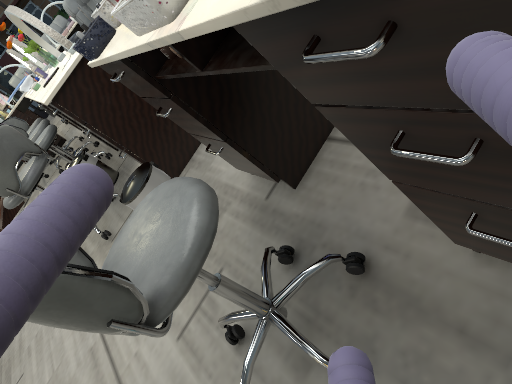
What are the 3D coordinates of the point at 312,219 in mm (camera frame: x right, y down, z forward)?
(184, 90, 1396)

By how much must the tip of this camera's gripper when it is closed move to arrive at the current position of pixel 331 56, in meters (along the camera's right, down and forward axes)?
(0.061, -0.141, 0.281)

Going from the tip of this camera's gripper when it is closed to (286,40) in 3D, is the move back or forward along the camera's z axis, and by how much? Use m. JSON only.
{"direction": "forward", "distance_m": 0.380}

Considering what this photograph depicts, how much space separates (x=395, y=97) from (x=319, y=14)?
13.5cm

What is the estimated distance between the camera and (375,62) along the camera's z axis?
1.481ft

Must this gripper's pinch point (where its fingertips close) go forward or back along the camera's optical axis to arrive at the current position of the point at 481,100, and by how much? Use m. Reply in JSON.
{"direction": "back", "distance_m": 0.054}

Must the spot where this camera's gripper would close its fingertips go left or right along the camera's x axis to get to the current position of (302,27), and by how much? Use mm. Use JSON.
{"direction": "right", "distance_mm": 38}

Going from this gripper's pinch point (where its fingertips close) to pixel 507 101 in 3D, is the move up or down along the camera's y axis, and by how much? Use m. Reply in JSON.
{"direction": "up", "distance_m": 0.024}

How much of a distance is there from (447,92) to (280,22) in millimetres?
199

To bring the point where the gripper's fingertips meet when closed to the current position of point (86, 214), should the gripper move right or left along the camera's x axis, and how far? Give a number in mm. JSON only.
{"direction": "left", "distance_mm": 60}

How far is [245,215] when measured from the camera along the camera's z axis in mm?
1697

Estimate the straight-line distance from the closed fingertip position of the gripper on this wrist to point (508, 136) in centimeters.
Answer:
7.3

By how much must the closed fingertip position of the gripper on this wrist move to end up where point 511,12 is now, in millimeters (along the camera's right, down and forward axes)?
(163, -132, 156)

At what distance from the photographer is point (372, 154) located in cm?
70.6

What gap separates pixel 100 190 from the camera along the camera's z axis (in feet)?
0.41

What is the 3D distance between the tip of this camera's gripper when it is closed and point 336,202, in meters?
1.24

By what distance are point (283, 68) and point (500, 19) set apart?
32.7 centimetres

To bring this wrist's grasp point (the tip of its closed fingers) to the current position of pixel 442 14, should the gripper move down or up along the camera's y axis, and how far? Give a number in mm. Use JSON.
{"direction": "up", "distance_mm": 147}

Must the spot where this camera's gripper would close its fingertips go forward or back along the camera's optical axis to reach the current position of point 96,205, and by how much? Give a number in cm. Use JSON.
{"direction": "back", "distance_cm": 1.8}

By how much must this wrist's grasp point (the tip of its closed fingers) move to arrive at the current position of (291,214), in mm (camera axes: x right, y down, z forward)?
(110, 70, 1349)
